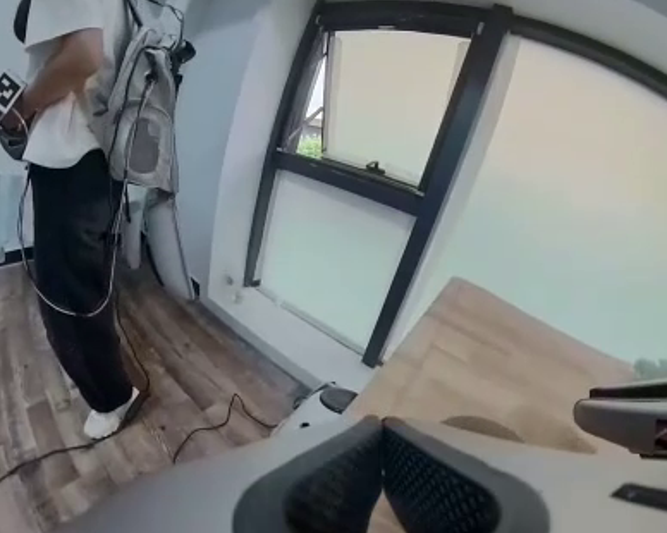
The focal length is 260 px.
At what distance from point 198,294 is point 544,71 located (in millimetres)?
2014

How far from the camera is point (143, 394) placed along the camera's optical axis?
0.849m

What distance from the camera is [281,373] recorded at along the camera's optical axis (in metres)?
1.138

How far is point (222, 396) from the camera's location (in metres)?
0.951

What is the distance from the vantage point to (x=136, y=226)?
148.1 centimetres

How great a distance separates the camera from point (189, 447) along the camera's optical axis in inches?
28.43

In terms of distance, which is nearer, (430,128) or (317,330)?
(430,128)

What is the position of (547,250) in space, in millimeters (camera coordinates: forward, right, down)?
(787, 809, -76)

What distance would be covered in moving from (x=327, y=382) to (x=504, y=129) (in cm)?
127.6

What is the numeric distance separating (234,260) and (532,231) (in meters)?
1.473

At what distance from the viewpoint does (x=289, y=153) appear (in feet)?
4.258

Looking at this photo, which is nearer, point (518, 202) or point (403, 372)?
point (403, 372)

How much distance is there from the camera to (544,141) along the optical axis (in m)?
0.732

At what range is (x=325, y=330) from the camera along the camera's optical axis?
138.9cm

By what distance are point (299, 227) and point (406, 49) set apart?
1.041m

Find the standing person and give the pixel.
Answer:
[78, 109]

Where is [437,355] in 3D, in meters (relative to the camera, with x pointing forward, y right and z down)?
(0.314, 0.137, 0.119)

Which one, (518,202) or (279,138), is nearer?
(518,202)
